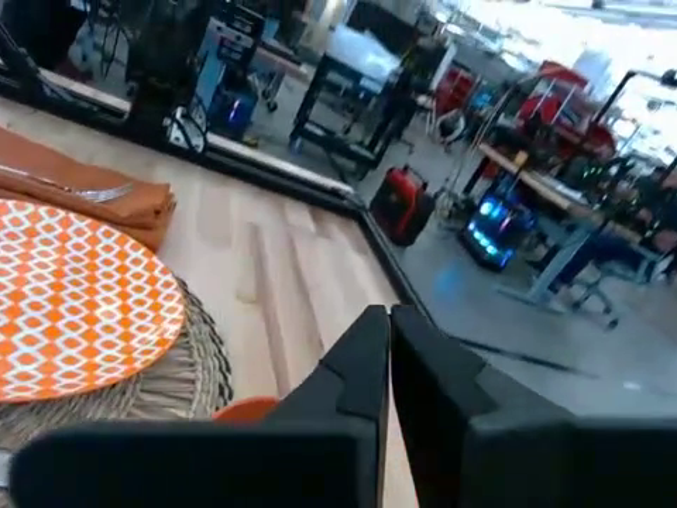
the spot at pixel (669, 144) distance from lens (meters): 3.69
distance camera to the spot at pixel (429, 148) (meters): 4.17
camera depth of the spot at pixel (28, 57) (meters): 0.61
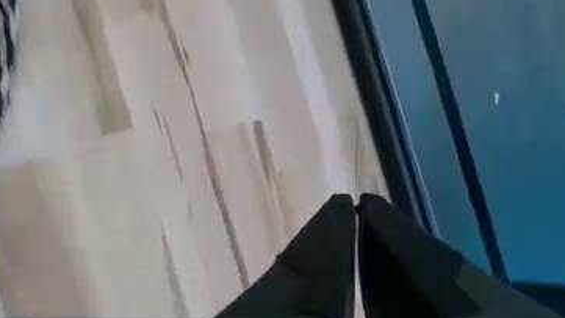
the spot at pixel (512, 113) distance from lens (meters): 1.98
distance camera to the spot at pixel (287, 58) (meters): 0.38
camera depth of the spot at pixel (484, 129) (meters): 1.88
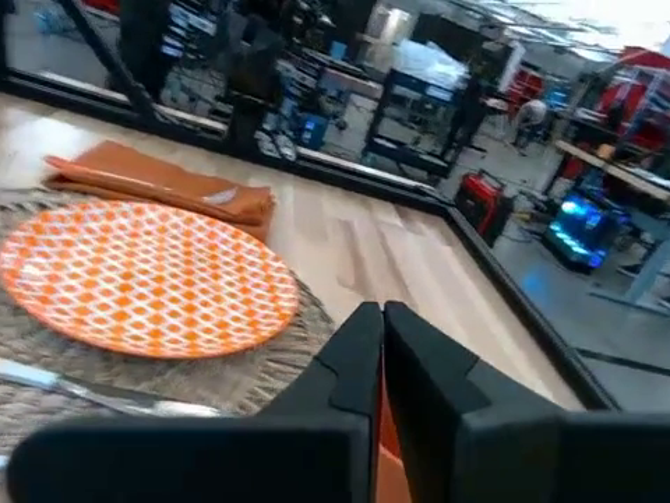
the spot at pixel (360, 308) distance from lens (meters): 0.10
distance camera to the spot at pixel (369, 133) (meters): 3.59
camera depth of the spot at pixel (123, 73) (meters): 0.67
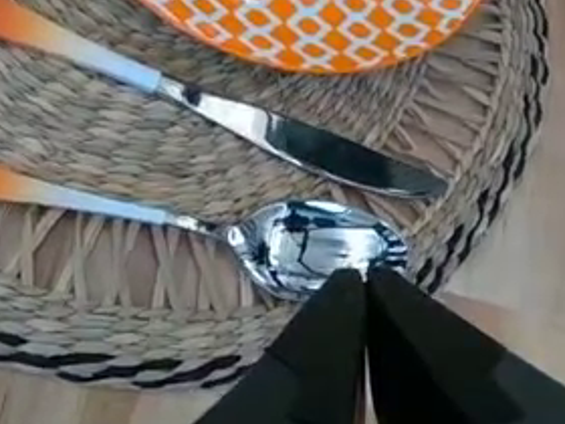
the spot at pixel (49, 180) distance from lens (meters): 0.25
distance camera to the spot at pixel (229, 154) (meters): 0.27
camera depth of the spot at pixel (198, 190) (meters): 0.26
